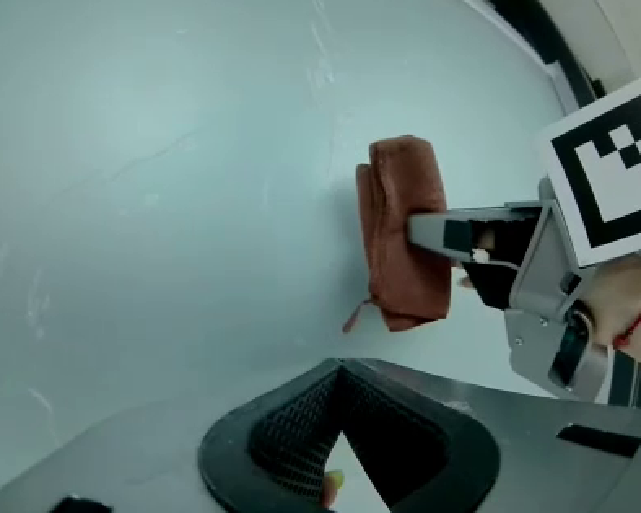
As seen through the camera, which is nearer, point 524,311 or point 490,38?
point 524,311

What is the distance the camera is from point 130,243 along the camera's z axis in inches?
6.41

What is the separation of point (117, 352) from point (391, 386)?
0.193 m

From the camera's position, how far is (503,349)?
0.923 ft

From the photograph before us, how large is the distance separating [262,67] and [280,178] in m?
0.127

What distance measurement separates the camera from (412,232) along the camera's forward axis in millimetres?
186

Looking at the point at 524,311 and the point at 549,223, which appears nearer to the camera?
the point at 549,223

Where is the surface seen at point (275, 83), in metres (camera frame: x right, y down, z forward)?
(-0.046, -0.171, 0.211)

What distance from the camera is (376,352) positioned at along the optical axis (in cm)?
22.0

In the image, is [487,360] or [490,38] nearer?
[487,360]

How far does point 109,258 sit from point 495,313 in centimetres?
41.6

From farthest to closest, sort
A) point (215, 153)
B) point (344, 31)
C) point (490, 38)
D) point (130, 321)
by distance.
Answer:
1. point (490, 38)
2. point (344, 31)
3. point (215, 153)
4. point (130, 321)

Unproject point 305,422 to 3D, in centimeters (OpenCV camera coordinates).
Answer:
(-0.6, 6.3, 8.4)

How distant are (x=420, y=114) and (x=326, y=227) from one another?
20.4 centimetres

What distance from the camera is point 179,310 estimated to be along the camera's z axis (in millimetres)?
171

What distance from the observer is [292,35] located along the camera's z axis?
222mm

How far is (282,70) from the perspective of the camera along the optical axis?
0.214 m

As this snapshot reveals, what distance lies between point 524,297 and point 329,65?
0.287 metres

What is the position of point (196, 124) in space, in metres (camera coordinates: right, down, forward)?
(-0.109, -0.113, 0.185)

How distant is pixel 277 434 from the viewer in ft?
0.231

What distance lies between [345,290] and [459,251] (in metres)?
0.104

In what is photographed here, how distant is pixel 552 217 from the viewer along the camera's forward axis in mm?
80

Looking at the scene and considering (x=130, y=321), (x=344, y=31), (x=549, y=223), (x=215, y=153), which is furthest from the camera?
(x=344, y=31)
